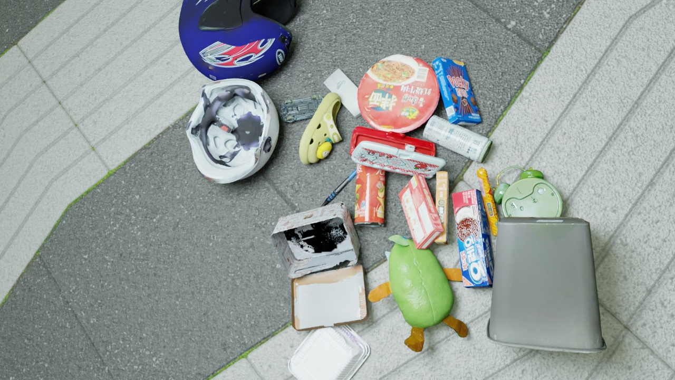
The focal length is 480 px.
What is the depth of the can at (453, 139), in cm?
109.0
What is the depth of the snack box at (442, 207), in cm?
106.2
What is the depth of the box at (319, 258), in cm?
110.0
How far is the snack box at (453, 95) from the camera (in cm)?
110.1
